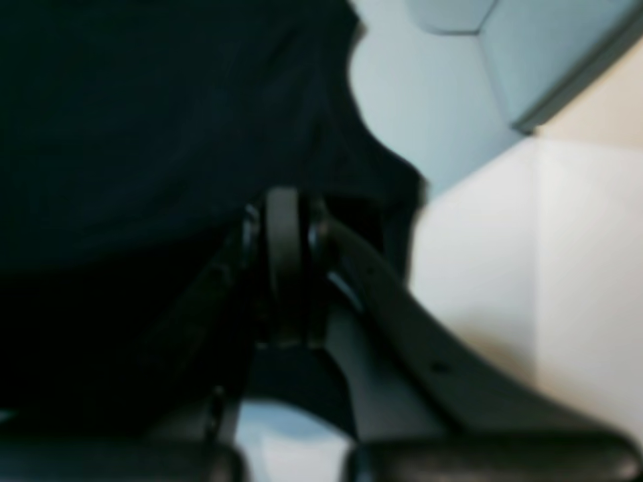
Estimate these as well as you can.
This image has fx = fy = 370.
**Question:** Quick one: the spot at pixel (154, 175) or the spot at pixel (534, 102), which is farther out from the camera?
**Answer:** The spot at pixel (534, 102), I'd say.

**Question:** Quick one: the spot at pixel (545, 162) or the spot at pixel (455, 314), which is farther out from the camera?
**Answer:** The spot at pixel (545, 162), I'd say.

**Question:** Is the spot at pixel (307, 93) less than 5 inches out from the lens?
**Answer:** no

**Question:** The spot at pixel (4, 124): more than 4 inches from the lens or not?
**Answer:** yes

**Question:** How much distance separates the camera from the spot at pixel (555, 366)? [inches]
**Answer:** 9.6 inches, roughly.

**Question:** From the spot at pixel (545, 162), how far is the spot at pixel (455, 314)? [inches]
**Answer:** Straight line: 5.9 inches.

